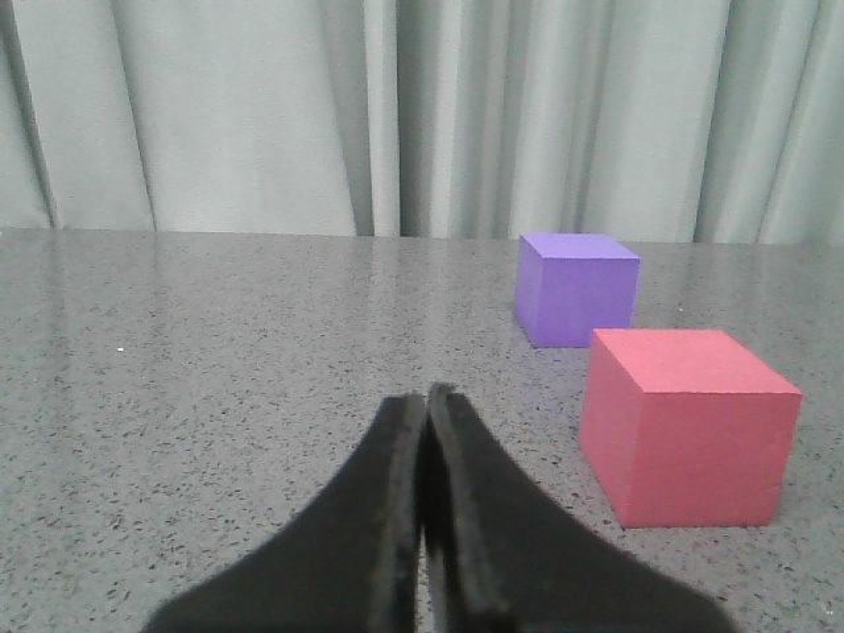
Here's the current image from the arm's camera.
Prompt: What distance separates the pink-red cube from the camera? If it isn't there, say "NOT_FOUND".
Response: 238 mm or so.

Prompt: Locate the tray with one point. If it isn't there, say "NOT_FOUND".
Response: NOT_FOUND

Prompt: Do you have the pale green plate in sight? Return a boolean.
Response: False

